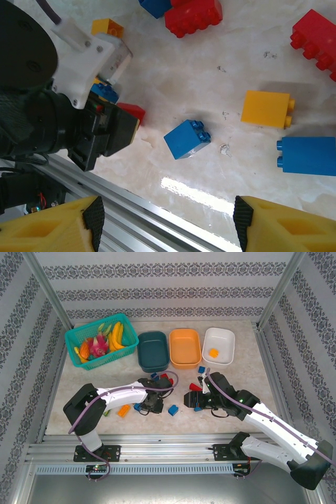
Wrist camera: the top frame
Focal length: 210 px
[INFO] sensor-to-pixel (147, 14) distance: 31.1 cm
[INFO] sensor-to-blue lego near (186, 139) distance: 23.4 cm
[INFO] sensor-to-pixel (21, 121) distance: 14.9 cm
